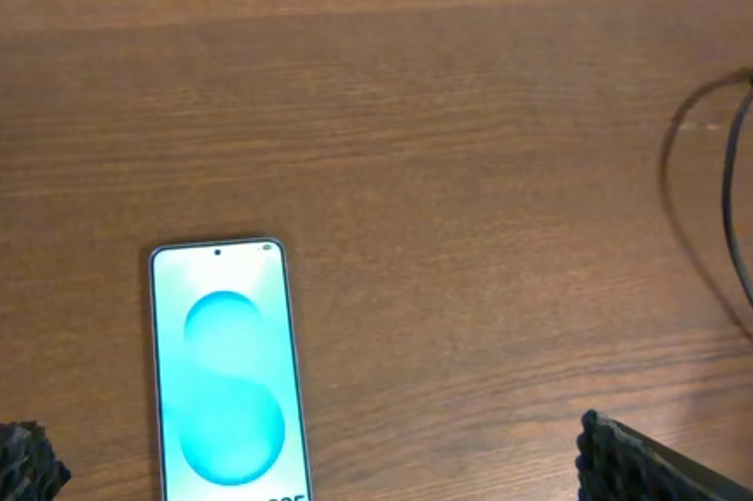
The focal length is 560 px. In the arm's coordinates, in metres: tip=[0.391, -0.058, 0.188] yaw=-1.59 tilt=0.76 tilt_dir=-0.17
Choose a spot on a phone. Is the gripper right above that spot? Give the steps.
Phone: pixel (235, 457)
Going straight down, the gripper lands at: (263, 431)
Error right in the image ≈ -0.013 m
Error up in the image ≈ -0.012 m
Image right, in the arm's axes = (cos(yaw), sin(yaw)) = (cos(-1.59), sin(-1.59)) = (-0.019, -1.000)
Image up, in the arm's axes = (-sin(yaw), cos(yaw)) = (1.000, -0.019)
Move = error right × image right + error up × image up = -0.013 × (-0.019, -1.000) + (-0.012) × (1.000, -0.019) = (-0.012, 0.013) m
Goal = tip + move = (0.391, -0.058) + (-0.012, 0.013) = (0.379, -0.045) m
Distance to move = √((-0.012)² + 0.013²) = 0.018 m
Lined up (within 0.02 m)? 0.018 < 0.02, so yes
